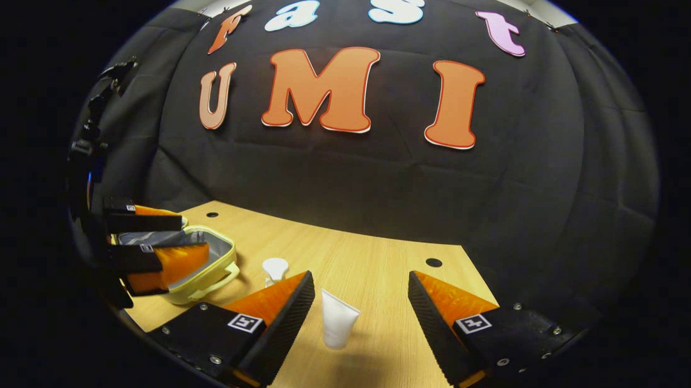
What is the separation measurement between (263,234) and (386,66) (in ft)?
2.321

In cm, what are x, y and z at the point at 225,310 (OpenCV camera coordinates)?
(-6.6, 7.1, 7.6)

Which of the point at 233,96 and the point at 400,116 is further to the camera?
the point at 233,96

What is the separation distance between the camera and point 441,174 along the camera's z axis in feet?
1.794

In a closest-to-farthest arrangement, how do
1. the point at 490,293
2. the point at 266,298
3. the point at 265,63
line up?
the point at 266,298 → the point at 490,293 → the point at 265,63

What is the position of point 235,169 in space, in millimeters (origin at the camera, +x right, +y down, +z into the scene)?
(-425, -101, 690)

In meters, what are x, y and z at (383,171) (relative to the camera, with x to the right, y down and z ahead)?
(0.112, -0.076, 0.581)

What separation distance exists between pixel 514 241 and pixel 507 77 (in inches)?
26.72

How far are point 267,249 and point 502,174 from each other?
77.1 centimetres

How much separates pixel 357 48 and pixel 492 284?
1.162 m

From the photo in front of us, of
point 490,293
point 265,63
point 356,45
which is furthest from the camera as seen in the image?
point 265,63

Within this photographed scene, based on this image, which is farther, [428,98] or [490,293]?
[428,98]

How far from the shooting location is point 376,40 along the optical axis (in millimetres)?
439

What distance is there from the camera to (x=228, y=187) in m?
0.731

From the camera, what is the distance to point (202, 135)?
674 millimetres

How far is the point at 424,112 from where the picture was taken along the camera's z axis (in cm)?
49.5

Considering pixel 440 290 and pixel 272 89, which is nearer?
pixel 440 290

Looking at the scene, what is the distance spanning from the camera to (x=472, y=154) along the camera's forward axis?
504mm

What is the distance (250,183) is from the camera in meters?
0.699

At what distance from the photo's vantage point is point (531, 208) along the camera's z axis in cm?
49.2

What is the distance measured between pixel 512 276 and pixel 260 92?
4.327 ft

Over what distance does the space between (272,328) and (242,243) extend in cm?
55.9

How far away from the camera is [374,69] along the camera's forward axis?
47.5 centimetres
